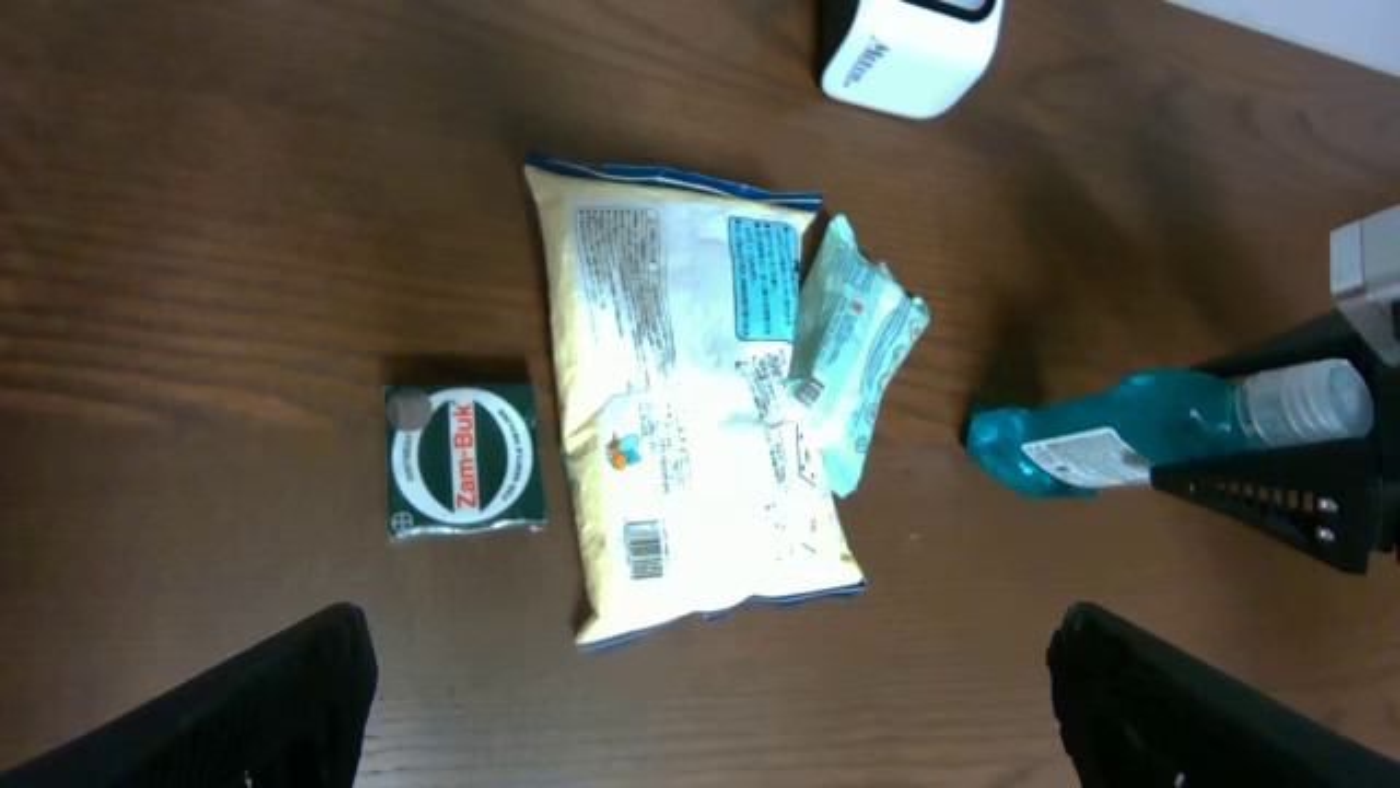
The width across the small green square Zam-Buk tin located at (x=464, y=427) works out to 59 millimeters.
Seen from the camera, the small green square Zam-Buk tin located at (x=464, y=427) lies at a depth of 294 millimeters.
